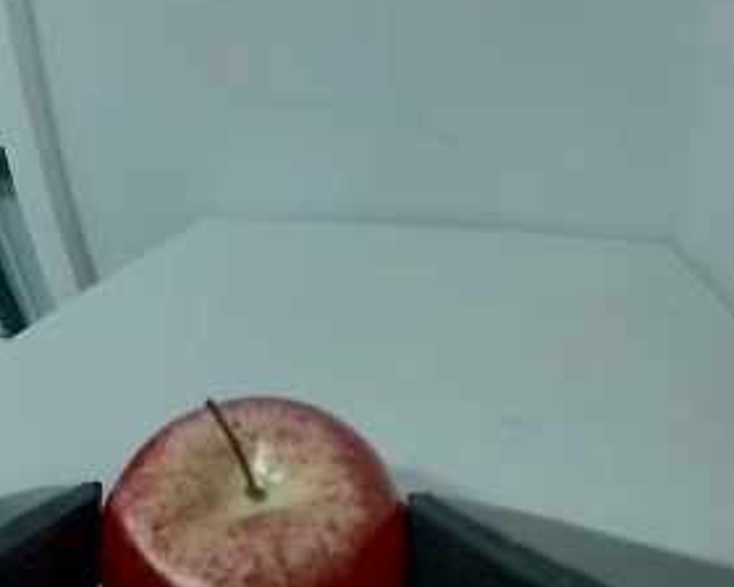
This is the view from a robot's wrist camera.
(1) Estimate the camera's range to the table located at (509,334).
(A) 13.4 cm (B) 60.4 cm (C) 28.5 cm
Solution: (C) 28.5 cm
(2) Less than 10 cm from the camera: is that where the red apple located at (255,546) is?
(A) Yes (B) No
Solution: (A) Yes
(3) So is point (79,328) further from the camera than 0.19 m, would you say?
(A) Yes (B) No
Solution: (A) Yes
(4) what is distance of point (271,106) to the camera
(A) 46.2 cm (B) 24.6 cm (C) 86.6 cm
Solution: (A) 46.2 cm
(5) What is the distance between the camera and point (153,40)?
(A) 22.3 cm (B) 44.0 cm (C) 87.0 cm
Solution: (B) 44.0 cm
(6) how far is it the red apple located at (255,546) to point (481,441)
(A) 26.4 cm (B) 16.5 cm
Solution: (B) 16.5 cm
